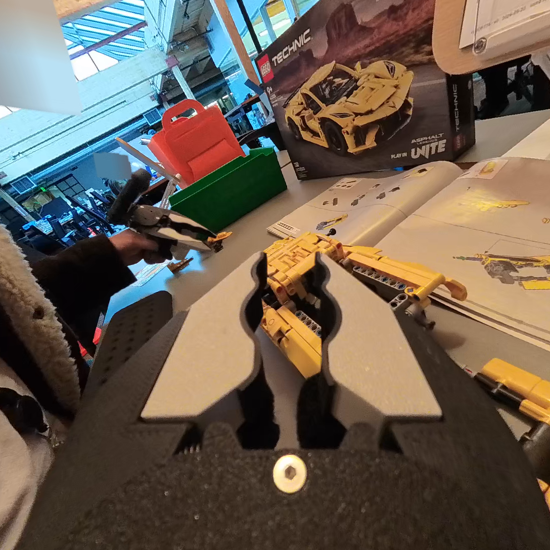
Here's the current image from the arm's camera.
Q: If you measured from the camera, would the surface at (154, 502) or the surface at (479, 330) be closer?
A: surface at (154, 502)
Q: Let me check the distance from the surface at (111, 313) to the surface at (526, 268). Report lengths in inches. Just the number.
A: 25.3
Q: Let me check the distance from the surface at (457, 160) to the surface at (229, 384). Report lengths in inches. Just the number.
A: 18.7
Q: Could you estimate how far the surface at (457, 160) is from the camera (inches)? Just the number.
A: 15.5
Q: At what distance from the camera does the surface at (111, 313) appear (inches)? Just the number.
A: 22.6
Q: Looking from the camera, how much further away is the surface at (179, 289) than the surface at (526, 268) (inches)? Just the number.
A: 12.3
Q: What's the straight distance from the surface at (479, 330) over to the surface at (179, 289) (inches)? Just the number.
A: 17.8
